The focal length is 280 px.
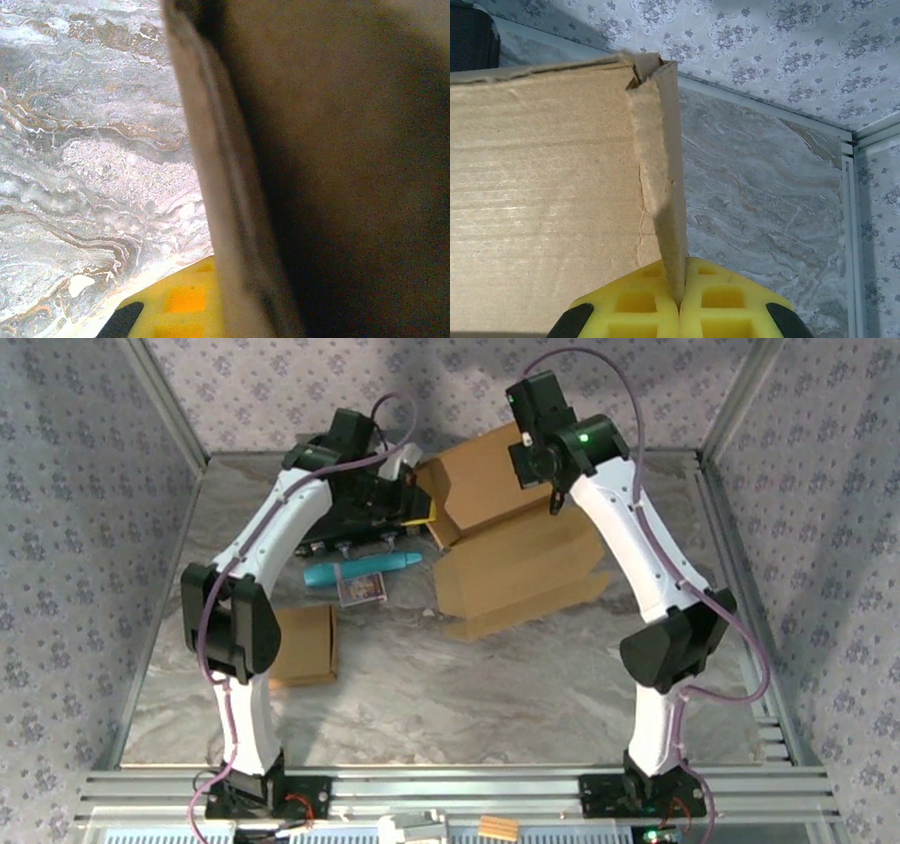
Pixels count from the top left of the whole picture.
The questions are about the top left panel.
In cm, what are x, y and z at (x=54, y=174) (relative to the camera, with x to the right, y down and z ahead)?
(-15.2, 0.4, 24.0)

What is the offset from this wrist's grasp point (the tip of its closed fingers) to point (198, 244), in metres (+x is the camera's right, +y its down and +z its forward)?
(-0.039, 0.060, 0.256)

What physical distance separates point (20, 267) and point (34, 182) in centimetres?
6.9

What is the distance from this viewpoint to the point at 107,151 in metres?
0.271

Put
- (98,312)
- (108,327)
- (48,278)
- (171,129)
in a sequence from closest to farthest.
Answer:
(108,327) < (48,278) < (98,312) < (171,129)

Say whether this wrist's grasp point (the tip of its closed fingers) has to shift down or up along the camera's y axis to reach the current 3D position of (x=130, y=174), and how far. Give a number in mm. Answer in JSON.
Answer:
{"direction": "up", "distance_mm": 29}

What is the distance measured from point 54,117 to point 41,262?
124 millimetres

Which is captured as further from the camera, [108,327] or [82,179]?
[82,179]

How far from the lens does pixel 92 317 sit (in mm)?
260

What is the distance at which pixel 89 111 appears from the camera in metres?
0.260

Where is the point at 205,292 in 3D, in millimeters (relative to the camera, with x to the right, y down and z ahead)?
(-6, 32, 71)

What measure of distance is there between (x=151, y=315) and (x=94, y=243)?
0.773ft

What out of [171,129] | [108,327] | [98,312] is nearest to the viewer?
[108,327]

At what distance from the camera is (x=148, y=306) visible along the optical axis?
61 millimetres

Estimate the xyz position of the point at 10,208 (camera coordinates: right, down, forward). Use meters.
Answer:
(-0.174, 0.031, 0.218)

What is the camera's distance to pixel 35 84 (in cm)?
23.0

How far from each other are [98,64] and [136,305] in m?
0.266

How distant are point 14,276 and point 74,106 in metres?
0.151

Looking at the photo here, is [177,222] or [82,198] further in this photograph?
[177,222]

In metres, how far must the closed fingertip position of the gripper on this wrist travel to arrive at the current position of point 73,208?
0.212

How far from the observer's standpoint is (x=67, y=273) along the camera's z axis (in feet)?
0.804

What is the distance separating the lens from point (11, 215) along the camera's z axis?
0.218 metres

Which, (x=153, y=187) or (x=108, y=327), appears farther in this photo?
(x=153, y=187)

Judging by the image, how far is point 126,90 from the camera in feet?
0.937

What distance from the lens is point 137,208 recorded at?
293mm

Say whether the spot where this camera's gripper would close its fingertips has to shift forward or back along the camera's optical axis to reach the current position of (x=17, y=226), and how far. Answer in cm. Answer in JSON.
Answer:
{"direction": "forward", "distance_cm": 12.8}
